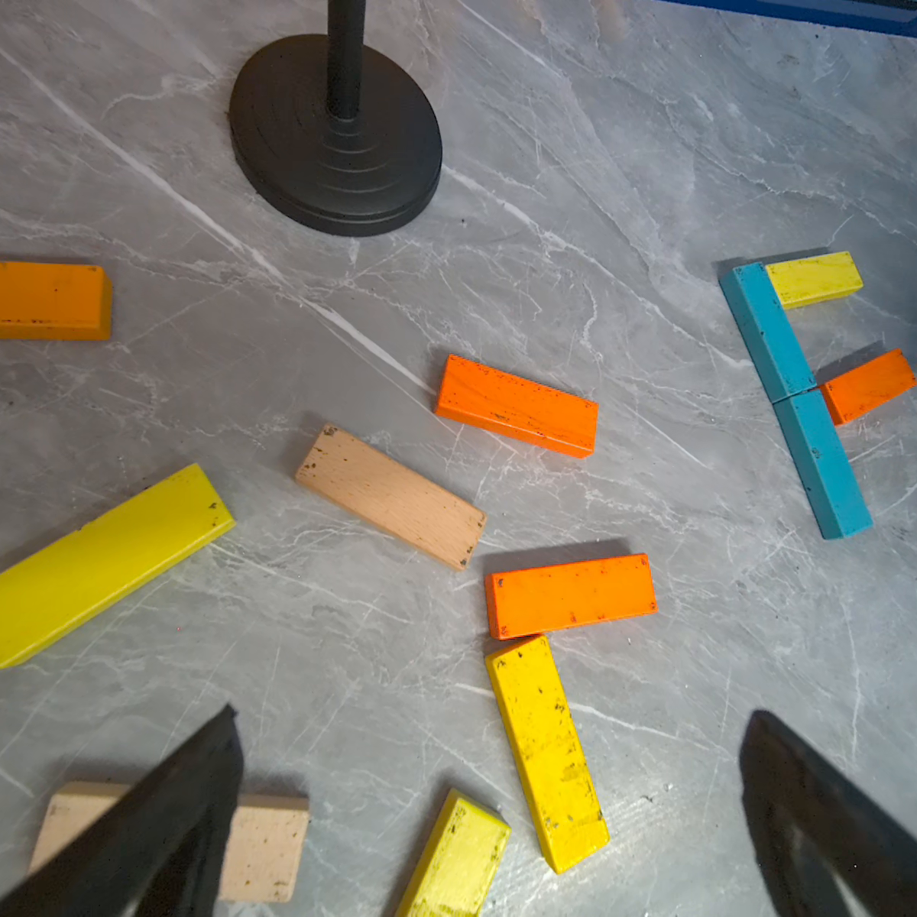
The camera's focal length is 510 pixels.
Q1. I need to know whether the orange block located at (489, 399) is less than 9.7 cm from the hand's fingertips.
A1. No

Q2. my fingertips and the yellow bar located at (96, 565), less than 40 cm apart?
A2. Yes

Q3. What's the spacing between the jaw tips and the orange bar located at (881, 380)?
A3. 40.2 cm

